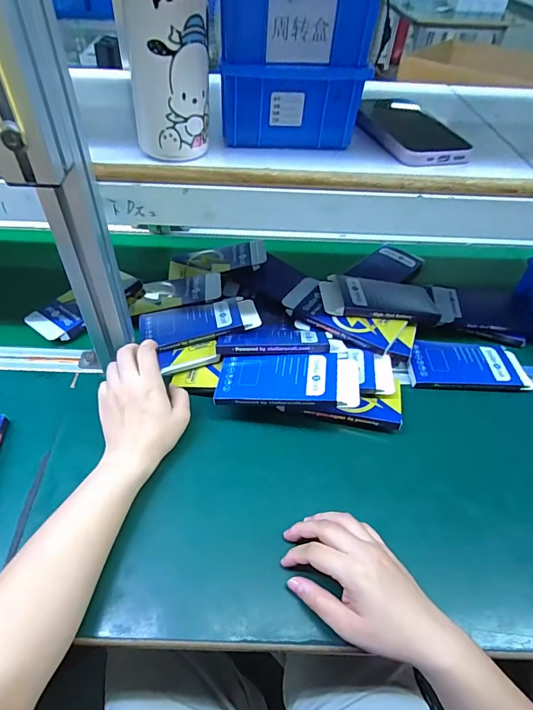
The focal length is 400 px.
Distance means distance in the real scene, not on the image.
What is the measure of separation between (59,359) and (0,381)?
0.075m

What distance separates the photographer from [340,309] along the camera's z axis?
0.546 metres

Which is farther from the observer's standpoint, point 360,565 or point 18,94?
point 360,565

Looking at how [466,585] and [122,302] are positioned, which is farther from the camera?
[122,302]

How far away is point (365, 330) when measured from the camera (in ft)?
1.748

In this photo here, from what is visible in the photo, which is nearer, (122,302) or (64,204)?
(64,204)

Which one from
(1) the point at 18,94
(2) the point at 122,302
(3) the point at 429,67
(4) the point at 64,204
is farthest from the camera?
(3) the point at 429,67

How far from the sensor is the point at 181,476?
404 millimetres

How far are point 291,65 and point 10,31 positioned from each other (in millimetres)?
220

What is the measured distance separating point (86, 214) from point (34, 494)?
0.281m

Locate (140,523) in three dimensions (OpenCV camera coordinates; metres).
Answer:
(-0.125, 0.167, 0.365)

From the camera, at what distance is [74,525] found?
12.21 inches

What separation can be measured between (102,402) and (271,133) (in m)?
0.318

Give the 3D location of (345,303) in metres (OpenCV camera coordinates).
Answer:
(0.103, -0.063, 0.551)

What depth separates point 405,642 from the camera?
28.2 centimetres

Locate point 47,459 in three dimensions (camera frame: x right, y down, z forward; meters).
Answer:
(-0.242, 0.117, 0.412)

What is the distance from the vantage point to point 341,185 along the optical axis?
15.26 inches

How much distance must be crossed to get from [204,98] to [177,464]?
0.339 meters

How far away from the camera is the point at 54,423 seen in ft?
1.452

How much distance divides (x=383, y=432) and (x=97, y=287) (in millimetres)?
353

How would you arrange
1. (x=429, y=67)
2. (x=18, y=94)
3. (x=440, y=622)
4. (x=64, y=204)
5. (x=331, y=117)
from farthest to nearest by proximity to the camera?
(x=429, y=67) → (x=331, y=117) → (x=64, y=204) → (x=440, y=622) → (x=18, y=94)

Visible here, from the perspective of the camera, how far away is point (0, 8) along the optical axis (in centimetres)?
24.2

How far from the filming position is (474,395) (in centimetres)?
52.5
